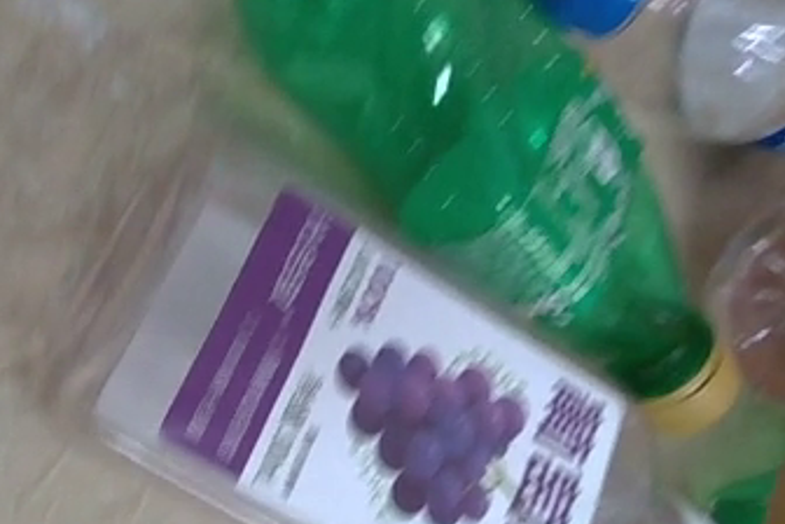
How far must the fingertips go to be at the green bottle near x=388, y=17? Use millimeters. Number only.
112
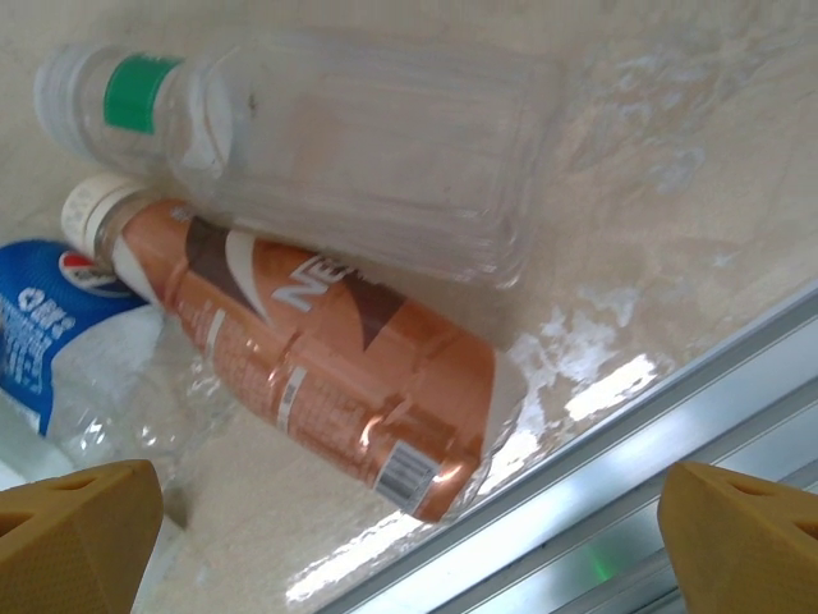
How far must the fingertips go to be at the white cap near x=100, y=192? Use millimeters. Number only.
148
